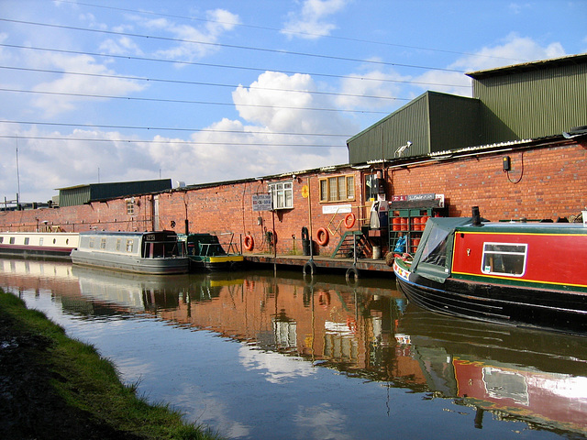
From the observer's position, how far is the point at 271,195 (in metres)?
22.3

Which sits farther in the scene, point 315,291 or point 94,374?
point 315,291

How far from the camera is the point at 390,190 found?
57.5 feet

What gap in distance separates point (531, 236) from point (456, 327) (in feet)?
7.12

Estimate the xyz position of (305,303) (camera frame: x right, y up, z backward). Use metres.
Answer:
(0.32, -2.18, -12.66)

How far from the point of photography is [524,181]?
1377 cm

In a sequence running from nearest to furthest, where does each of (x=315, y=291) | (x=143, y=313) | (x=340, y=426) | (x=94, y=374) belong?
(x=340, y=426)
(x=94, y=374)
(x=143, y=313)
(x=315, y=291)

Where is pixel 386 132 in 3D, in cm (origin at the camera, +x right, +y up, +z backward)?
(463, 436, -2428)

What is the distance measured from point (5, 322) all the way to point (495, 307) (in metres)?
8.76

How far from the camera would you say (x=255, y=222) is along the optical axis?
2348 cm

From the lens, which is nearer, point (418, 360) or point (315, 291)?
point (418, 360)

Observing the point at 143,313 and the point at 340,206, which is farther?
the point at 340,206

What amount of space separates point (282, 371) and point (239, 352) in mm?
1286

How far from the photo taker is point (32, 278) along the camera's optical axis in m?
20.4

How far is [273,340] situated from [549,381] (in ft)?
14.7

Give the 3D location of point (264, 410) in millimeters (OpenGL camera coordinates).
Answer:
(-329, -2169, -5562)

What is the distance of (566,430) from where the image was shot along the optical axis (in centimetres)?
495

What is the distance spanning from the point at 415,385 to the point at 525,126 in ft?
62.0

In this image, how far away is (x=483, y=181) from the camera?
14.8 metres

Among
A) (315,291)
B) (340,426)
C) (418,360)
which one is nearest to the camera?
(340,426)

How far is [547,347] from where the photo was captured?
25.8 feet

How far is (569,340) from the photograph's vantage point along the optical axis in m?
8.18

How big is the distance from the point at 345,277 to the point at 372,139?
34.1ft
